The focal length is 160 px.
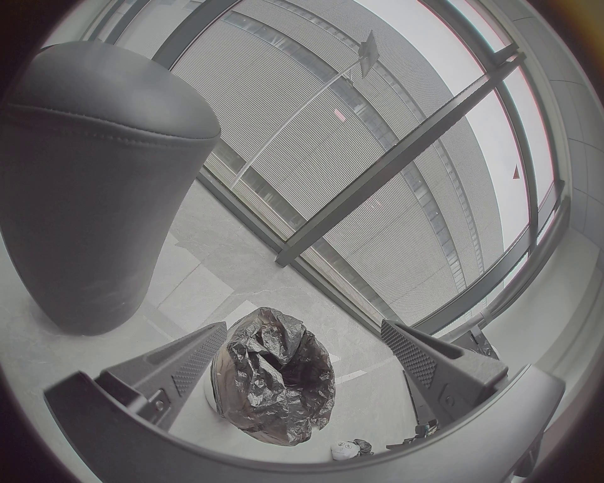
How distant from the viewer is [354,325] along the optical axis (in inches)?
43.32

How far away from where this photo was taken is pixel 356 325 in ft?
3.709

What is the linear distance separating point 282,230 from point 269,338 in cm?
78.6

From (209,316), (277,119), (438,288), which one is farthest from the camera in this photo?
(438,288)

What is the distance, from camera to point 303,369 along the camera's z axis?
1.071 ft

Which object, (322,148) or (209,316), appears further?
(322,148)

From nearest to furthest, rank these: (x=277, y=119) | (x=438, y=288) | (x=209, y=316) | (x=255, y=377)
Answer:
(x=255, y=377) → (x=209, y=316) → (x=277, y=119) → (x=438, y=288)

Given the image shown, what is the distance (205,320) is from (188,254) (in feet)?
0.794

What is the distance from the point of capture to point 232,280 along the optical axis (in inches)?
23.66

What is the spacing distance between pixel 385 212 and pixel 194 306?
3.205ft

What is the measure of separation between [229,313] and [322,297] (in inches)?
26.48

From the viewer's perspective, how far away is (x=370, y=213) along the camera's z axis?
0.871m

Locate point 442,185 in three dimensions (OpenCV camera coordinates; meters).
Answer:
(0.818, -0.329, 0.746)

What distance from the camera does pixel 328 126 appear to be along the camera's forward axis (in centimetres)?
70.5

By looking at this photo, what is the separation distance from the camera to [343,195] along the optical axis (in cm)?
80.0

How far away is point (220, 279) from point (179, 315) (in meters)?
0.214

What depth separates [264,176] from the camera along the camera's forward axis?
33.65 inches

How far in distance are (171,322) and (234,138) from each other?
2.932 feet

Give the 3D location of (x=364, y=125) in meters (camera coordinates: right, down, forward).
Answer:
(0.311, -0.587, 0.686)

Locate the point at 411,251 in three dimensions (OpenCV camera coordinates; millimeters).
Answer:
(716, 66, 962)

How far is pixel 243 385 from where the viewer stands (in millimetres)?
173

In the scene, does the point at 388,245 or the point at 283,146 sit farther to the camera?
the point at 388,245

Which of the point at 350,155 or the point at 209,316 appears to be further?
the point at 350,155
